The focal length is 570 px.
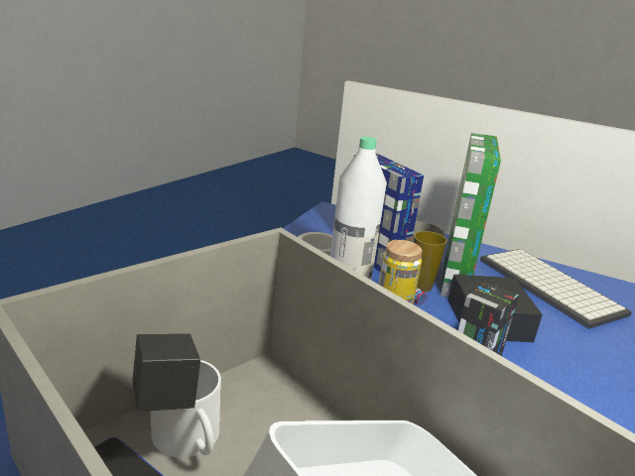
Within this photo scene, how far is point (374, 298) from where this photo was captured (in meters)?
0.719

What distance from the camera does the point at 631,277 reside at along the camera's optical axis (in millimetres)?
1396

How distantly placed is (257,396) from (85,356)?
253 millimetres

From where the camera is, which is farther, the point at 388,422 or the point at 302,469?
the point at 388,422

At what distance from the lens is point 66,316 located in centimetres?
66.2

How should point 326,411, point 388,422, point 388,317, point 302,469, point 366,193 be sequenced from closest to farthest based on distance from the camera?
point 302,469 → point 388,422 → point 388,317 → point 326,411 → point 366,193

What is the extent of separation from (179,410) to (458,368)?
13.16 inches

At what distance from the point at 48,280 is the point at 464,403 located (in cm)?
251.3

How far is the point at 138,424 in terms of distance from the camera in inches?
29.94

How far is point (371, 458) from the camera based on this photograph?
654 millimetres

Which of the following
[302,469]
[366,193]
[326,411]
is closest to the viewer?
[302,469]

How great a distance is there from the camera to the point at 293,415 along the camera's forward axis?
0.805 m

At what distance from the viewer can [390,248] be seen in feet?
3.278

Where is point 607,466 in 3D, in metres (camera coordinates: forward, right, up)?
(0.531, 0.271, -0.213)

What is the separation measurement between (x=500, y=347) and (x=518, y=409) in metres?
0.378

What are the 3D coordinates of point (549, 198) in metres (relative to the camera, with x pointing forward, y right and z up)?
(1.416, 0.576, 0.098)

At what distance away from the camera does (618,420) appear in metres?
0.865

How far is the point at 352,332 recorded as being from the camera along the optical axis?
766 mm

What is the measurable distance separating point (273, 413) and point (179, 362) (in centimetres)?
21.3

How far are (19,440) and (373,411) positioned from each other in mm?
429

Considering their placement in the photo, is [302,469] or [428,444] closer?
[302,469]

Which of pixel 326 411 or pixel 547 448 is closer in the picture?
pixel 547 448

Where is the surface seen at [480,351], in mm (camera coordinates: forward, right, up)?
(612, 176, -122)
